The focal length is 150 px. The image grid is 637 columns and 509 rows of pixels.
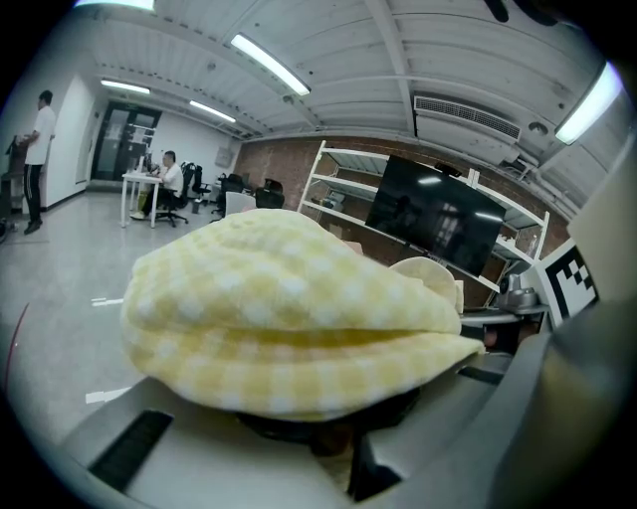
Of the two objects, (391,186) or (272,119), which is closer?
(391,186)

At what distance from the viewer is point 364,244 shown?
91.61 inches

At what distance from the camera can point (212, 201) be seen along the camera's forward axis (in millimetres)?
4367

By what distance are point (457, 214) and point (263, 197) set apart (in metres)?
2.172

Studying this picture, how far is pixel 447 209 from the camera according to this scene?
40.86 inches

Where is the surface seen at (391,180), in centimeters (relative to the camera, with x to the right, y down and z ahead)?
(64.6, -65.9, 119.6)

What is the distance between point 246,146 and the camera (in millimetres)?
4354

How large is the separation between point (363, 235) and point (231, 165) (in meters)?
5.236

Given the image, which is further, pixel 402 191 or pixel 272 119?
pixel 272 119

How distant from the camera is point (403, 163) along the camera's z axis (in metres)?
1.125

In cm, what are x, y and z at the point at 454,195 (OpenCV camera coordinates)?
(115.9, -50.4, 99.1)

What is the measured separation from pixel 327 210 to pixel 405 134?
175.3 cm

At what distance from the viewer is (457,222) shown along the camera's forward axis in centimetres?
101.5

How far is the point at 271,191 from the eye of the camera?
1.847 metres

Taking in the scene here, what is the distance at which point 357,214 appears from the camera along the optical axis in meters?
2.355

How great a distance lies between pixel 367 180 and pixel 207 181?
16.462 feet

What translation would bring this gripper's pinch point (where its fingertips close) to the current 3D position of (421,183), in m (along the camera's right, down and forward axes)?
(0.880, -0.668, 0.986)

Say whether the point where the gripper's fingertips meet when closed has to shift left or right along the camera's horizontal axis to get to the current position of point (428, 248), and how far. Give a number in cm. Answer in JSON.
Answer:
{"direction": "right", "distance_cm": 95.2}

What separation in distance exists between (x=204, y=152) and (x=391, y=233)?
18.828ft

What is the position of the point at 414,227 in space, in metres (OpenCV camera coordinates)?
(0.833, -0.234, 1.185)

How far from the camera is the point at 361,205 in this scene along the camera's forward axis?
230.2 centimetres

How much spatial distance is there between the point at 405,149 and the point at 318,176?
4.828 ft

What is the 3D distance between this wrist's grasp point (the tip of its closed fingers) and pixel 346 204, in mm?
2534

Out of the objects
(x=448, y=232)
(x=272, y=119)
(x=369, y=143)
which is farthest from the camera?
(x=272, y=119)

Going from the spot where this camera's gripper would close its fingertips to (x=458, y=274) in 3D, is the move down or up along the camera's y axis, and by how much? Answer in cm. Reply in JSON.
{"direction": "down", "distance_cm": 21.2}

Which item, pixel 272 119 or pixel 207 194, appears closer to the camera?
pixel 272 119

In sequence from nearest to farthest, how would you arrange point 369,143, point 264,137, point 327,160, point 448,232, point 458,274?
point 448,232, point 458,274, point 369,143, point 327,160, point 264,137
